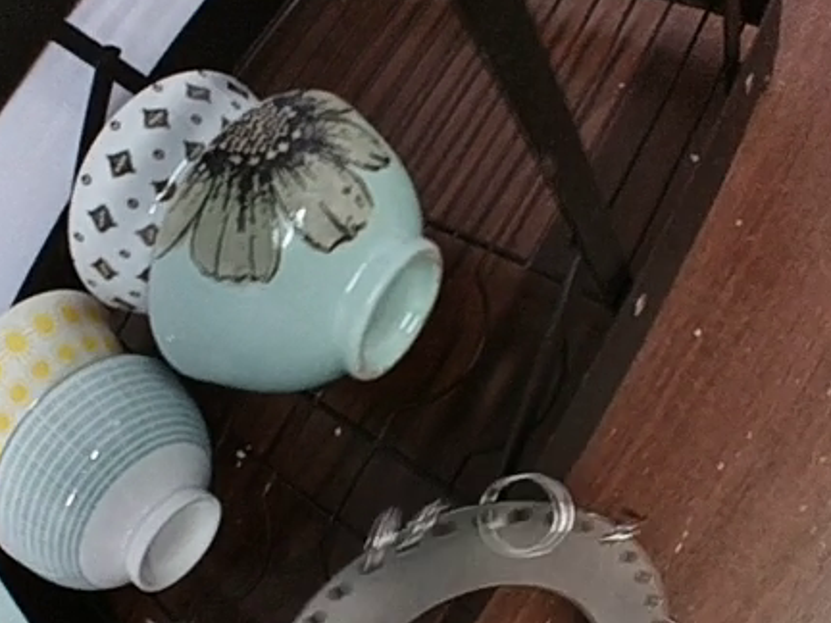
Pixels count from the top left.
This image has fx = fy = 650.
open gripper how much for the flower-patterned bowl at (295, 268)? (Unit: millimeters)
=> Edge to edge, the flower-patterned bowl at (295, 268) spans 89 mm.
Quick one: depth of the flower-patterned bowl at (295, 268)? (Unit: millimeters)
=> From the viewpoint of this photo, the flower-patterned bowl at (295, 268) is 190 mm away.
